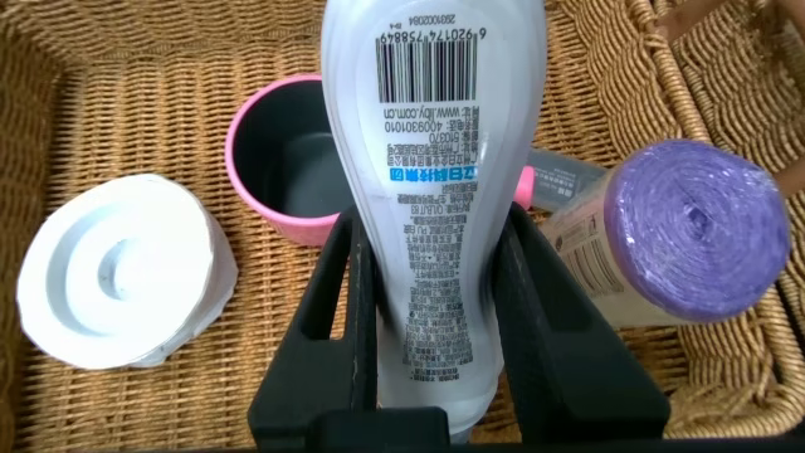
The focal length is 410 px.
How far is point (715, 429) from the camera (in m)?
0.17
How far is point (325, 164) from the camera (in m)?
0.26
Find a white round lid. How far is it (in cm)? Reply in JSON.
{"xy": [116, 271], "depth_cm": 23.2}
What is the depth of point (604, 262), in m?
0.14
